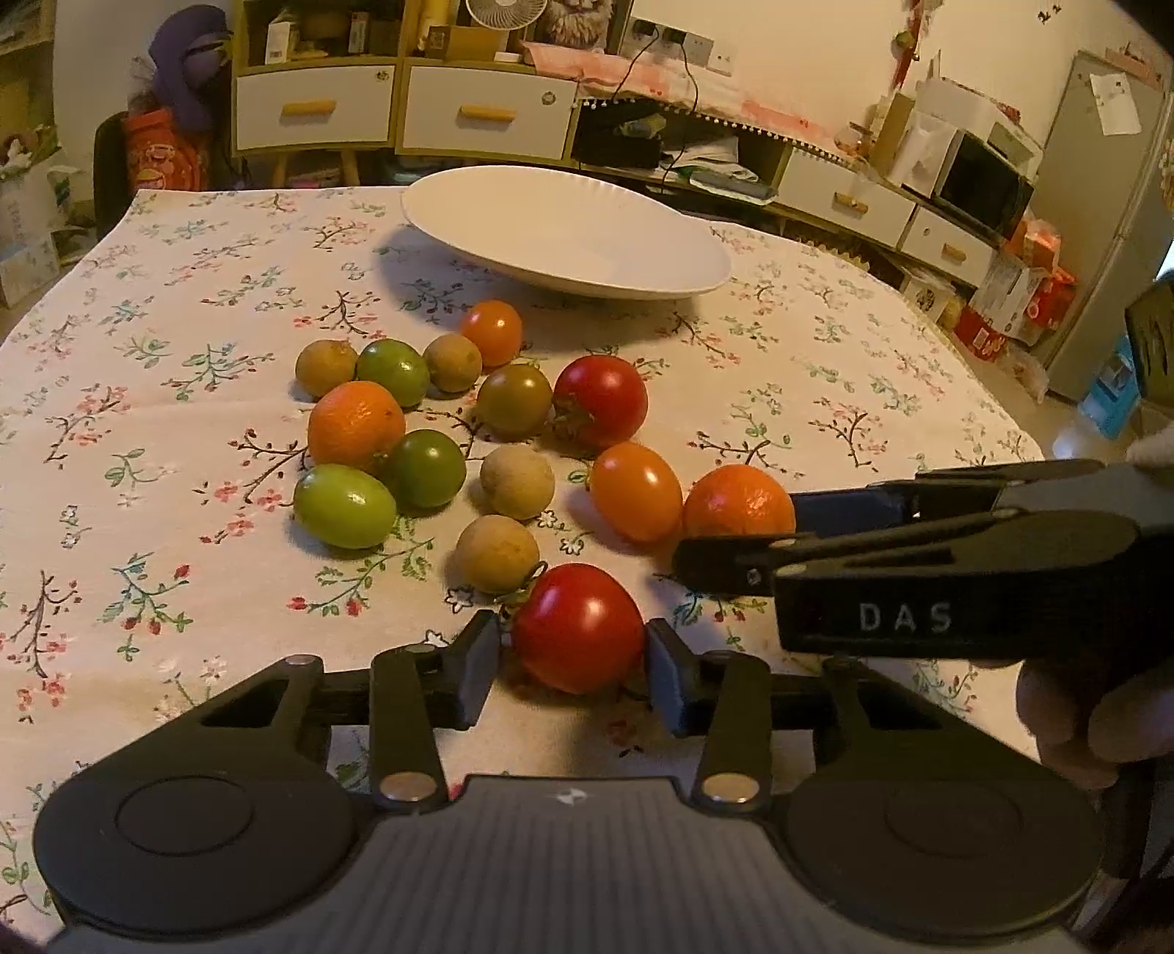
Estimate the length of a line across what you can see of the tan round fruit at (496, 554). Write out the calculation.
Real size ≈ 2.4 cm
Endpoints: (478, 591), (514, 520)
Size in the image = sqrt((514 - 478)^2 + (591 - 520)^2) = 80 px
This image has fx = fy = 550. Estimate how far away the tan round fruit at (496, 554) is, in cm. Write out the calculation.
Depth = focal length * real size / size in the image = 550 * 2.4 / 80 = 16.5 cm
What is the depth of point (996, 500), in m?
0.127
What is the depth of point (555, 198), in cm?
36.4
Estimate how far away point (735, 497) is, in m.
0.176
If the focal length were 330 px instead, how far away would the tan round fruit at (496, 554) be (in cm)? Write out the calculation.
Depth = focal length * real size / size in the image = 330 * 2.4 / 80 = 9.9 cm
